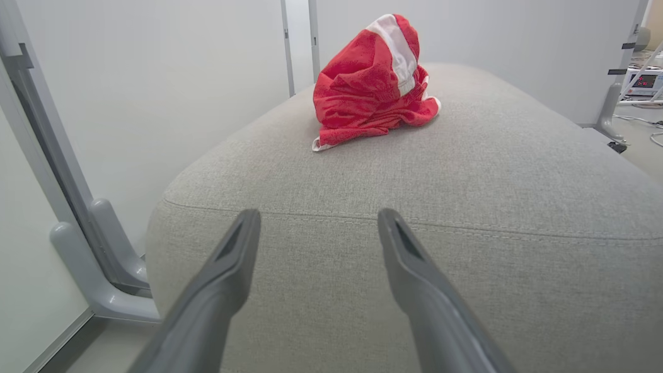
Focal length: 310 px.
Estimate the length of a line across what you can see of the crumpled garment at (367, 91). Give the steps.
True size ≈ 12.0 cm
Edges: (354, 38), (378, 135)
Size in pixels = sqrt((378 - 354)^2 + (135 - 38)^2) = 100 px
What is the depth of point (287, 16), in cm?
134.2
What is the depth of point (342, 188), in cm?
28.7
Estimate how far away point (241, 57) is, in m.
1.003
